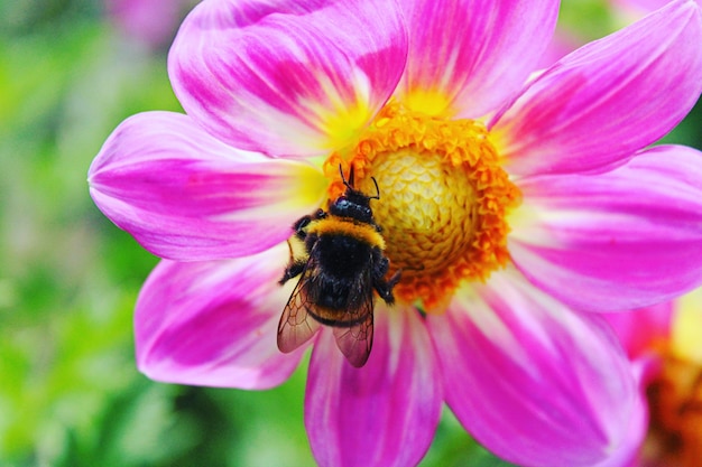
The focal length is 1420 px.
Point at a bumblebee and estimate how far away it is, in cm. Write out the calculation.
Pixel: (336, 274)
Opposite edges: (339, 348), (352, 167)
Size in pixels = sqrt((352 - 339)^2 + (348 - 167)^2) = 181 px
Actual size ≈ 2.1 cm
Distance = focal length * actual size / size in pixels = 1420 * 2.1 / 181 = 16.5 cm
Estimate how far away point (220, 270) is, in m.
0.164
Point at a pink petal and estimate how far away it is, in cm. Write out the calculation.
Pixel: (196, 190)
Opposite edges: (91, 168), (308, 213)
Size in pixels = sqrt((308 - 91)^2 + (213 - 168)^2) = 222 px
Actual size ≈ 2.4 cm
Distance = focal length * actual size / size in pixels = 1420 * 2.4 / 222 = 15.4 cm
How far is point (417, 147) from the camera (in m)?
0.164
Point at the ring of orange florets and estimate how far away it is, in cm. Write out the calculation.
Pixel: (459, 156)
Opposite edges: (391, 102), (483, 279)
Size in pixels = sqrt((483 - 391)^2 + (279 - 102)^2) = 199 px
Actual size ≈ 2.3 cm
Distance = focal length * actual size / size in pixels = 1420 * 2.3 / 199 = 16.4 cm
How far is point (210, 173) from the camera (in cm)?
15.6
